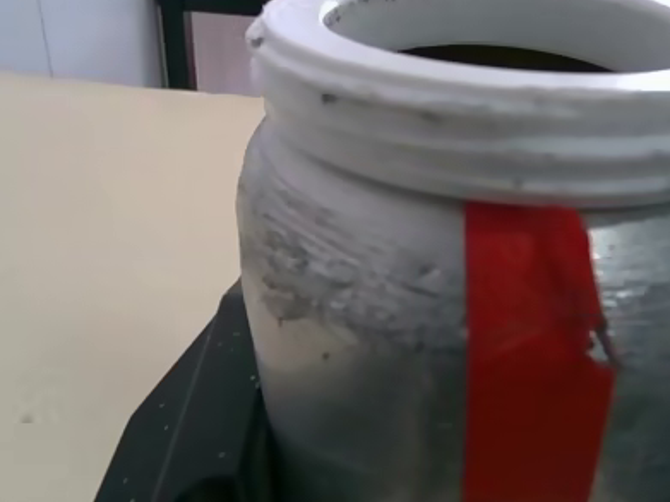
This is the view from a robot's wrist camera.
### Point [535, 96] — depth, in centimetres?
5.0 cm

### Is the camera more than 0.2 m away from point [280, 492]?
No

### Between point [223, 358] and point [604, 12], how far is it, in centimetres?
5.1 cm

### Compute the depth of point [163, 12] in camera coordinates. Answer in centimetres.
120.1 cm

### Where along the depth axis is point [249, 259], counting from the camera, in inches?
2.4 in

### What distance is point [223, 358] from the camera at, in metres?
0.070 m

